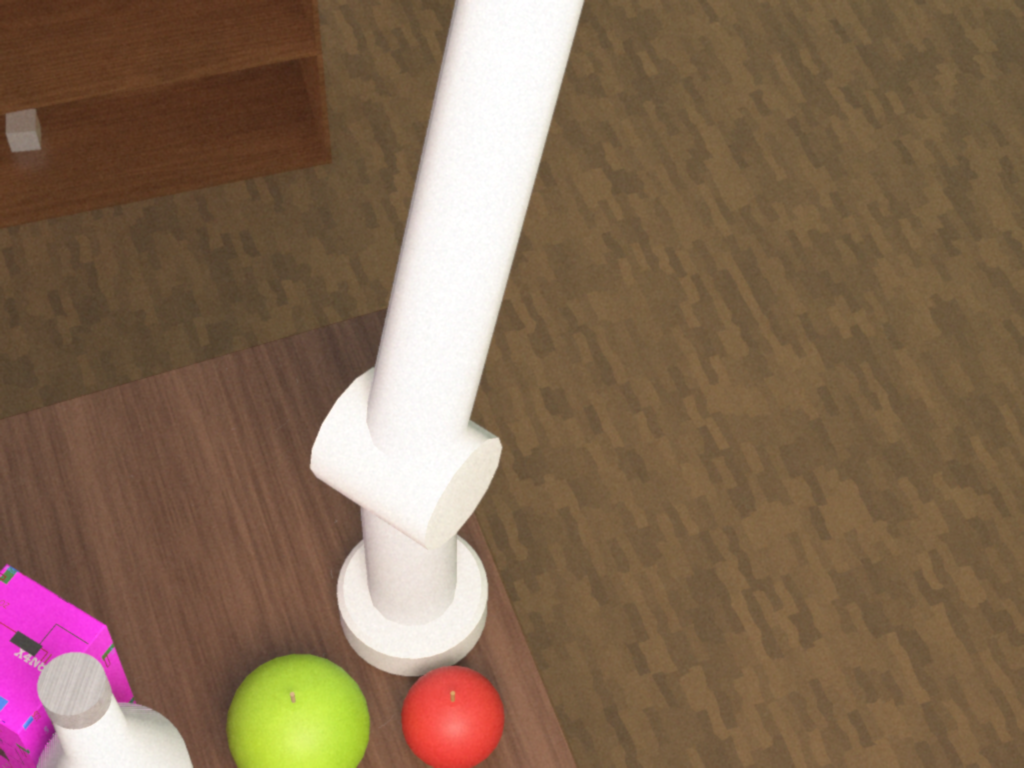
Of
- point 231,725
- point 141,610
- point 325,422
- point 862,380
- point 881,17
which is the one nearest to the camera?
point 325,422

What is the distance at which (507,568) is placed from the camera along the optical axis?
2.018m

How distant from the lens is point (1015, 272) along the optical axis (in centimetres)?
224.6

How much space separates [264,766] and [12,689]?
0.619 ft

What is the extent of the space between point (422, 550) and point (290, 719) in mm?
123

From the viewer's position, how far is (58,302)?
218.7 cm

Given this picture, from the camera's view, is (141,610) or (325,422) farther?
(141,610)

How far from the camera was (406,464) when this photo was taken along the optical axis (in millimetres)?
971

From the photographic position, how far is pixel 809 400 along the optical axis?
7.027 feet

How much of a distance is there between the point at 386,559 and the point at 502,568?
38.00 inches

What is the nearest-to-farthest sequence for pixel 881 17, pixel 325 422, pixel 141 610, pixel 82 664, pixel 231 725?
pixel 82 664 < pixel 325 422 < pixel 231 725 < pixel 141 610 < pixel 881 17

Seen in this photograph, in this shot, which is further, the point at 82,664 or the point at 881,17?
the point at 881,17

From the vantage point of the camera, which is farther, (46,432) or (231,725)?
(46,432)

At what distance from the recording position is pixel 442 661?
3.730 feet

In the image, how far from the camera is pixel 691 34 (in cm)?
243.7

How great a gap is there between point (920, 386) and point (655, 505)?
354 mm

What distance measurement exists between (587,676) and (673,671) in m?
0.091

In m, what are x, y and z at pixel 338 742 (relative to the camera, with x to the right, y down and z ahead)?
(-0.099, 0.205, 1.058)

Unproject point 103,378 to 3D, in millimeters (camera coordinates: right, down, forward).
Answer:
(-471, -6, 2133)

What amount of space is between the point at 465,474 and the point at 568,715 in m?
0.998

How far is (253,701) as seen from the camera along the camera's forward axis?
3.485 feet

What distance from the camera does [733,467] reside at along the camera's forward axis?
2.092m

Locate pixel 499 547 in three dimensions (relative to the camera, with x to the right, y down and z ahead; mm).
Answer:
(-14, 179, 2031)
